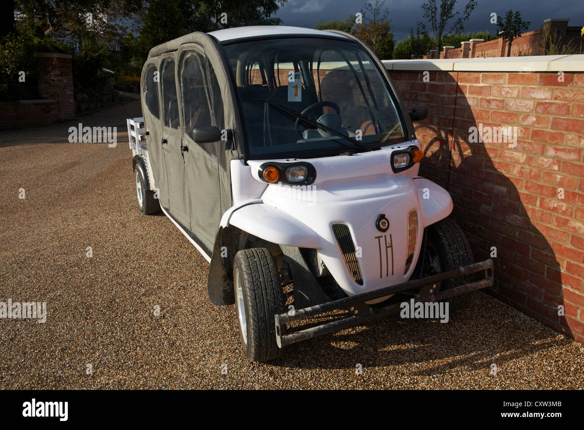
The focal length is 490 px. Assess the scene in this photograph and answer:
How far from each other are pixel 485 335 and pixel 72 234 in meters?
5.02

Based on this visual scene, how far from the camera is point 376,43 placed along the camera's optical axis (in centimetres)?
2592

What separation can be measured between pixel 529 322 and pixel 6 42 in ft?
55.9

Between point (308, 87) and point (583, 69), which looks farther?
point (308, 87)

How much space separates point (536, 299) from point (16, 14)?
2813cm

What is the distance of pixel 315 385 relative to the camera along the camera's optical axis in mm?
3227

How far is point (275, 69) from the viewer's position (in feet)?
13.5

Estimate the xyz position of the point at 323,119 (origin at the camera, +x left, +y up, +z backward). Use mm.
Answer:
(-241, 736, -3795)

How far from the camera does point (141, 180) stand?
6.50 m

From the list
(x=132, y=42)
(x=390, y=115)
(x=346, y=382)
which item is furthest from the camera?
(x=132, y=42)

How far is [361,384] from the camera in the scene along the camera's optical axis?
3.21 meters

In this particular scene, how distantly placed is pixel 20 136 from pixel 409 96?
1302 centimetres

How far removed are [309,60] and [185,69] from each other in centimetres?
111

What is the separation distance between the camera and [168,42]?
16.1 feet

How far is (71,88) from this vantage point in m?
17.3

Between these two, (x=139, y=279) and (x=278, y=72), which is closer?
(x=278, y=72)

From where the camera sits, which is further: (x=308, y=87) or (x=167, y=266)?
(x=167, y=266)

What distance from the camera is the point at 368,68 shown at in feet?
13.7

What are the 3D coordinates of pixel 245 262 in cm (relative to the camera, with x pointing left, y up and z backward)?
(31, -31, -327)

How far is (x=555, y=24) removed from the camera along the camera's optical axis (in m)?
20.3

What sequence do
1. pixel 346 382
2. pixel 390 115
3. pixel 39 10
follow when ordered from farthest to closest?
pixel 39 10 > pixel 390 115 > pixel 346 382

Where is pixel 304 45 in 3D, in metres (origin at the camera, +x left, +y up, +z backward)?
(-0.11, 1.41, -4.11)

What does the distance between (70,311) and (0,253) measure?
2.05 m
